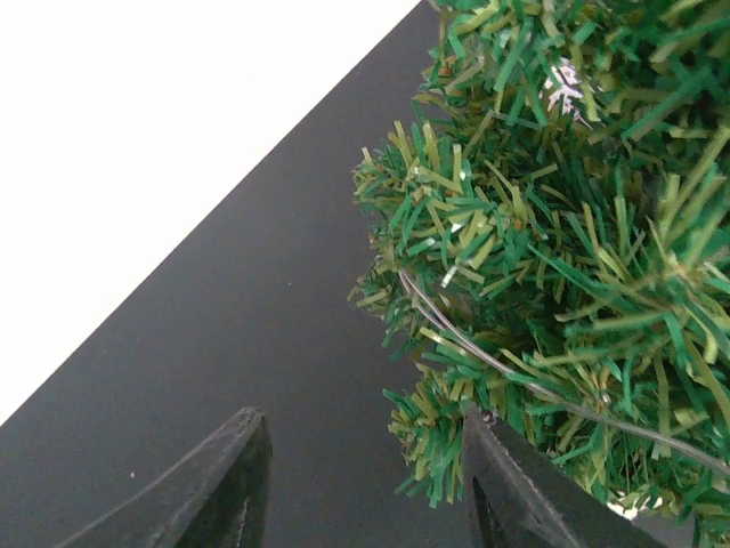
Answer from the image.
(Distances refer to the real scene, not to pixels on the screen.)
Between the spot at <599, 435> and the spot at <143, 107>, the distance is 491 millimeters.
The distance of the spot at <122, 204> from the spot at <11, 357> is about 188 millimeters.
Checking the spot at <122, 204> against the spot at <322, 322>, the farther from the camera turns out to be the spot at <122, 204>.
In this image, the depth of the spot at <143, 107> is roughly 450 millimeters.
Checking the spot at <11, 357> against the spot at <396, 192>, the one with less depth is the spot at <396, 192>.
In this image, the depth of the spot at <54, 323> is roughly 464 millimeters.
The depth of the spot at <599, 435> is 111 millimeters.
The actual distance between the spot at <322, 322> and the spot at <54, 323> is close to 295 millimeters.
